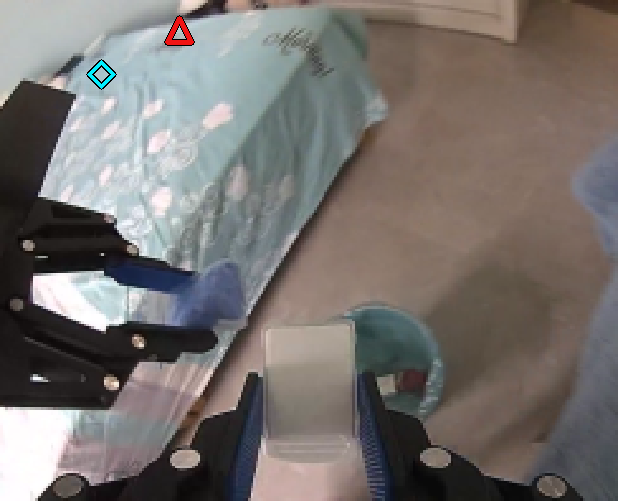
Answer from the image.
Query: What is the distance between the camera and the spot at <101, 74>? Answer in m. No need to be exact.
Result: Around 1.23 meters.
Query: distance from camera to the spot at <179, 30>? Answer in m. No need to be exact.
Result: Maybe 1.13 meters.
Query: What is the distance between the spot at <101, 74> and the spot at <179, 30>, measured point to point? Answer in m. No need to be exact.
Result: Somewhere around 0.37 meters.
